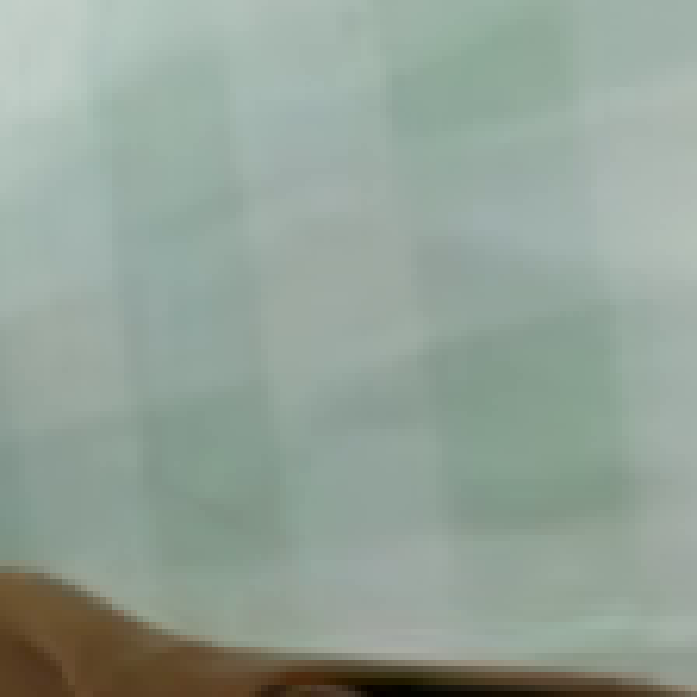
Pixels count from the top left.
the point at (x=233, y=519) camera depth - 0.325 m.
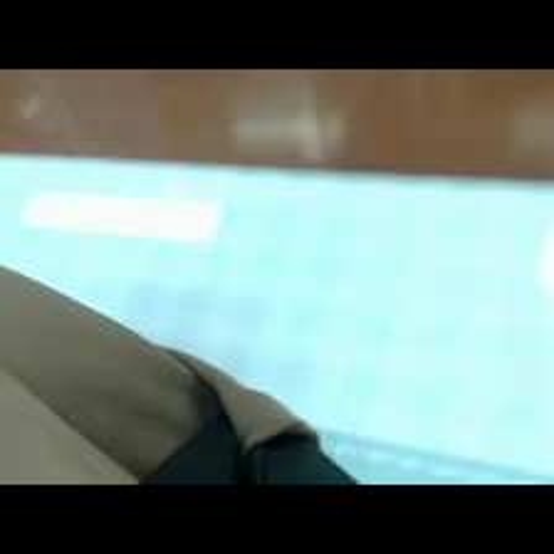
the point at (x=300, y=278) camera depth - 0.720 m.
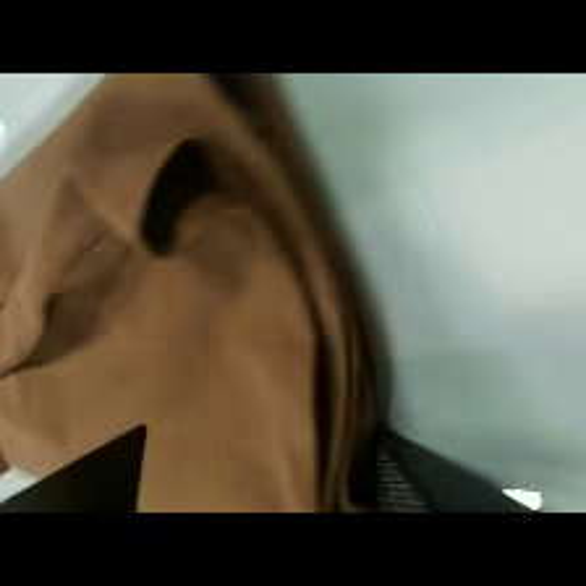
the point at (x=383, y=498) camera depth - 0.183 m.
